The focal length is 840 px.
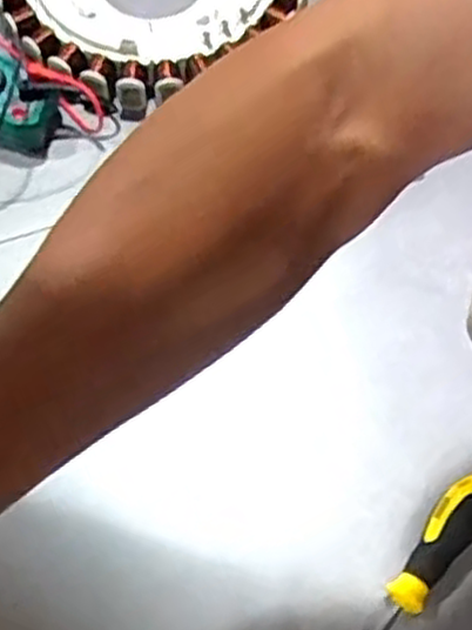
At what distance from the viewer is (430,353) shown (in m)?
0.633

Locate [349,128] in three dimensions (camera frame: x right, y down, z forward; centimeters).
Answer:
(3.5, -5.7, 27.3)

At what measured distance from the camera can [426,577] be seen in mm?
535

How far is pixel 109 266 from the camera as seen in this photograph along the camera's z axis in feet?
0.872

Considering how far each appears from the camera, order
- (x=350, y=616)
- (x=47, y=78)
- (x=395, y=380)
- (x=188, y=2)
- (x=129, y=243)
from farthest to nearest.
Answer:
(x=188, y=2) > (x=47, y=78) > (x=395, y=380) > (x=350, y=616) > (x=129, y=243)

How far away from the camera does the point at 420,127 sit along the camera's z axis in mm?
267

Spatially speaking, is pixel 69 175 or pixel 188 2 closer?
pixel 69 175

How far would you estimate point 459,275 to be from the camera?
0.666m

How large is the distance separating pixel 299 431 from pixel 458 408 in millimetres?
116

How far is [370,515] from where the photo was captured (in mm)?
580

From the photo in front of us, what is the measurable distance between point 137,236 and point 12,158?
452 millimetres

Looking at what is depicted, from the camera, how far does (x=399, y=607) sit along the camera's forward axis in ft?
1.747

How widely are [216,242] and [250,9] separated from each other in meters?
0.510

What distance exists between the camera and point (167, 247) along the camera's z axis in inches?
10.56

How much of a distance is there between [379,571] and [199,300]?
35.2 centimetres

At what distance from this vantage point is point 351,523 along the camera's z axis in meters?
0.582

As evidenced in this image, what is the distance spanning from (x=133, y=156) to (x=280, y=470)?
1.193ft

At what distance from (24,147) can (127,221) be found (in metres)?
0.453

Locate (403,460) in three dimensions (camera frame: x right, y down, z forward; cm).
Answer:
(11.9, 10.4, 59.2)

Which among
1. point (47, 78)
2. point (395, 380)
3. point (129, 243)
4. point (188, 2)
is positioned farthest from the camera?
point (188, 2)

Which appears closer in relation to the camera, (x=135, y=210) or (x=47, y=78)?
(x=135, y=210)

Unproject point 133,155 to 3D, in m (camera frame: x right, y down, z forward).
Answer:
(-0.033, -0.050, 0.276)
